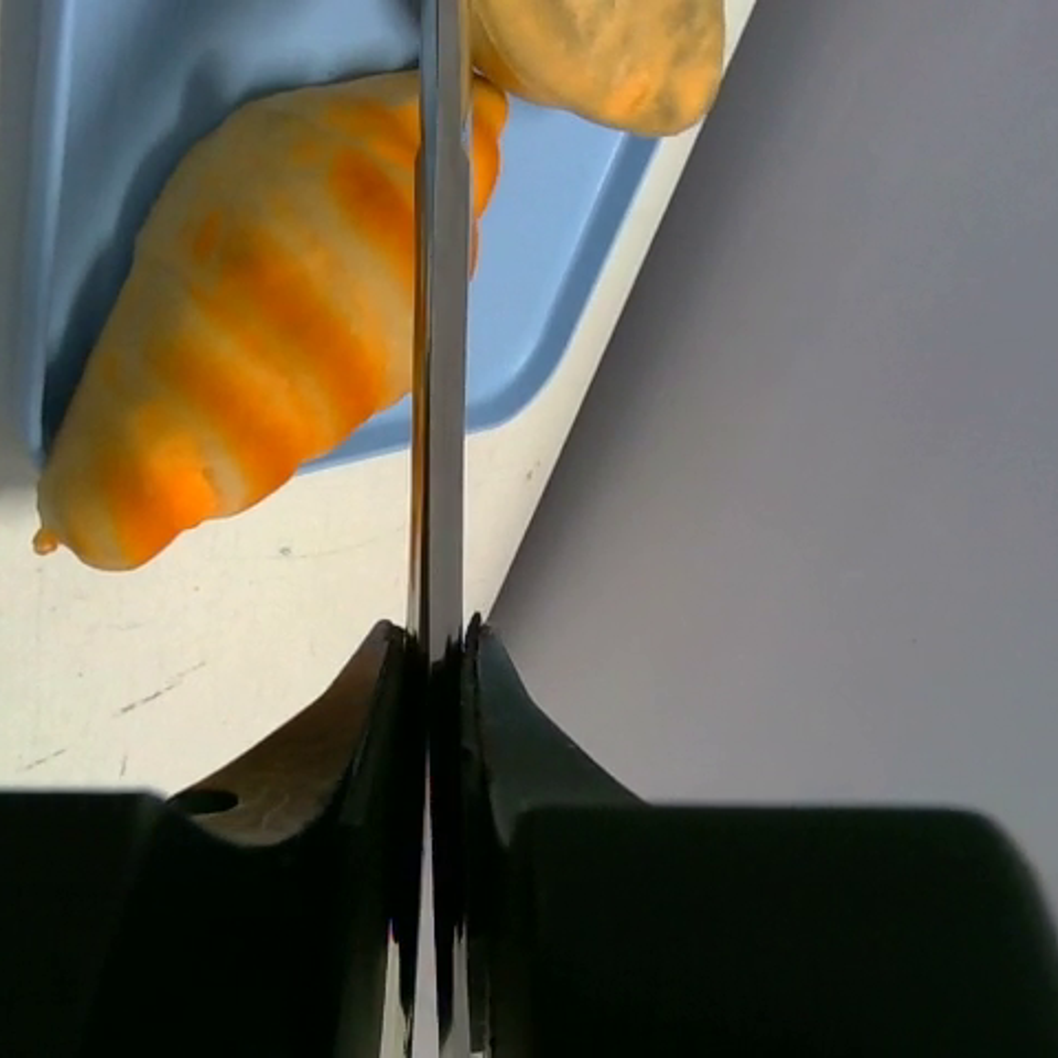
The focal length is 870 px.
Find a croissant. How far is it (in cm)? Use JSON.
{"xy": [256, 340], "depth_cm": 17.8}
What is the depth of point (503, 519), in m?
0.435
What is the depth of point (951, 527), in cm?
35.6
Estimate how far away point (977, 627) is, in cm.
35.6
